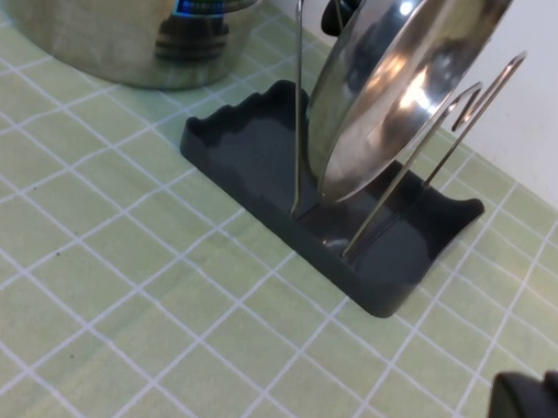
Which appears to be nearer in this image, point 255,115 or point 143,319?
point 143,319

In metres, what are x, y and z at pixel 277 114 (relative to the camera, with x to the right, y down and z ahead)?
(-0.001, -0.080, 0.570)

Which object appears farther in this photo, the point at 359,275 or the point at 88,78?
the point at 88,78

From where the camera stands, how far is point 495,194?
60.1cm

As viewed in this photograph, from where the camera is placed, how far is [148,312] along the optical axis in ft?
1.266

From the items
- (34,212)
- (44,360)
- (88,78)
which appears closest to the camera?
(44,360)

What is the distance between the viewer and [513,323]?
0.490m

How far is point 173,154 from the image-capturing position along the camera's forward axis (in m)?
0.489

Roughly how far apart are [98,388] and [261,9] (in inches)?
18.47

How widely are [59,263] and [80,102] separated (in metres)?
0.152

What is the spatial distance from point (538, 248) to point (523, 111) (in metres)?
0.124

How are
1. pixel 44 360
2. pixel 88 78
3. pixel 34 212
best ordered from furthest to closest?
pixel 88 78, pixel 34 212, pixel 44 360

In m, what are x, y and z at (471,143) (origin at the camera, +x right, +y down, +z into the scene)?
(0.182, -0.062, 0.637)

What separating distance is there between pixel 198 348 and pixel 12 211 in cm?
14.0

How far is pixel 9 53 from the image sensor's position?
50.0cm

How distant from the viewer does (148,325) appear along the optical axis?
37.9 cm

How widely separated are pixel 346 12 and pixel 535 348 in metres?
0.271

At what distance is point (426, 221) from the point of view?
537 millimetres

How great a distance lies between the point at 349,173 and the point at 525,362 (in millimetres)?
181

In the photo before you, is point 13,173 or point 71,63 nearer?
point 13,173

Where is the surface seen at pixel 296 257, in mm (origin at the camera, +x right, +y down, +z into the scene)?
(12, 34, 460)

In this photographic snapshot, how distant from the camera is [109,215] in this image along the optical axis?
426mm

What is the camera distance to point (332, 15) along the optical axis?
1.516ft
